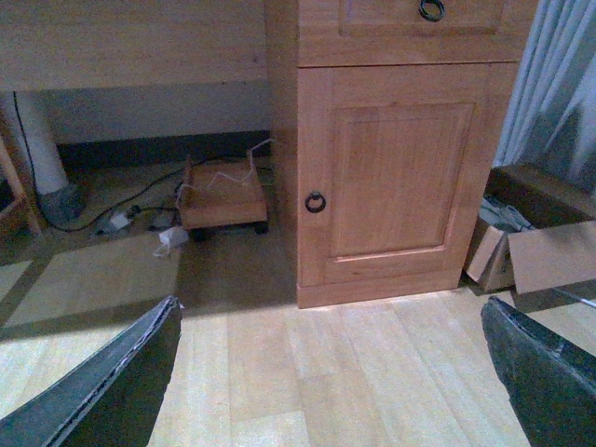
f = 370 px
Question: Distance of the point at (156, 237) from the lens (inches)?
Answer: 47

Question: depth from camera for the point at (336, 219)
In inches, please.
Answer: 30

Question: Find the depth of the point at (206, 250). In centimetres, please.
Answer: 112

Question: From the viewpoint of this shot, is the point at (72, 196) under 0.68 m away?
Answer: No

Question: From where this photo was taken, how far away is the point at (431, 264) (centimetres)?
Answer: 85

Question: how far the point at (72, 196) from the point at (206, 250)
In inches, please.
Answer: 23

